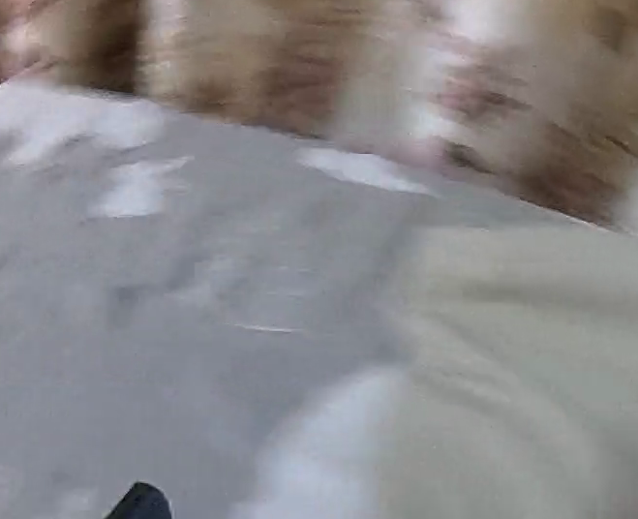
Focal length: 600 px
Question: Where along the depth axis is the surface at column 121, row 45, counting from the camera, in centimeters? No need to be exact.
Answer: ~44 centimeters

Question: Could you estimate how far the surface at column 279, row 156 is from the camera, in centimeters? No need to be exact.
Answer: ~34 centimeters

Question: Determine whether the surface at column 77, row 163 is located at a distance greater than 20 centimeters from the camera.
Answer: yes

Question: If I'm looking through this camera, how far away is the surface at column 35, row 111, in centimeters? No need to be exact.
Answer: ~34 centimeters

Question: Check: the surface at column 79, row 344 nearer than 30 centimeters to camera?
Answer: yes

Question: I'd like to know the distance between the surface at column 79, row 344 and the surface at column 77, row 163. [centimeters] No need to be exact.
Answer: ~13 centimeters

